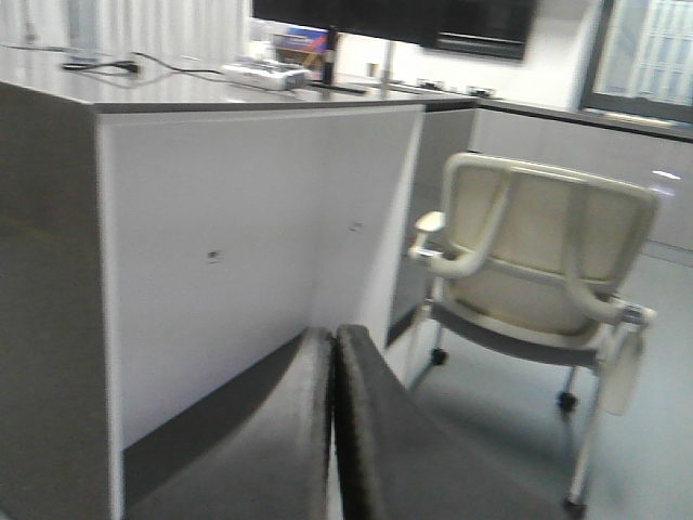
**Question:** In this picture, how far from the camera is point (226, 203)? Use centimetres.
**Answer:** Roughly 148.7 centimetres

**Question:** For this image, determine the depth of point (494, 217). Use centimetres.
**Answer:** Roughly 119.6 centimetres

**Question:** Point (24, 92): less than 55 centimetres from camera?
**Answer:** No

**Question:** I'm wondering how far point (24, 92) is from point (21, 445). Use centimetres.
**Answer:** Roughly 69.8 centimetres

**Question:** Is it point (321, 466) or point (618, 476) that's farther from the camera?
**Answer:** Point (618, 476)

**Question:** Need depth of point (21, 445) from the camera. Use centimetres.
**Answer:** Roughly 105.2 centimetres

